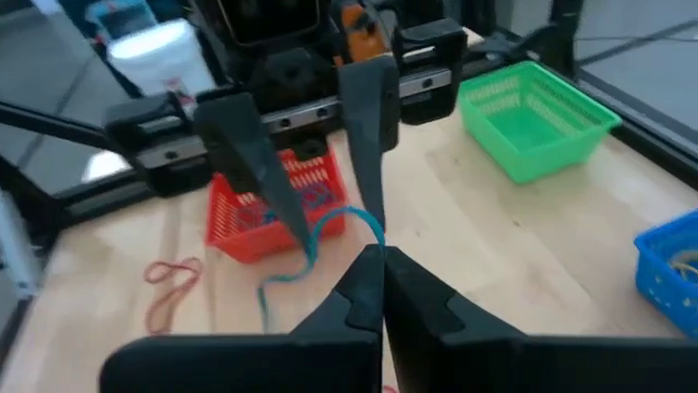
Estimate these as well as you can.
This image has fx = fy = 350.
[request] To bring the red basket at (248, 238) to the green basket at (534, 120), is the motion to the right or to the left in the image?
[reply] Right.
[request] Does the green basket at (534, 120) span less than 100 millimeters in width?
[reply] No.
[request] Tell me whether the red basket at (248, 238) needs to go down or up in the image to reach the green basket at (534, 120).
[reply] Up.
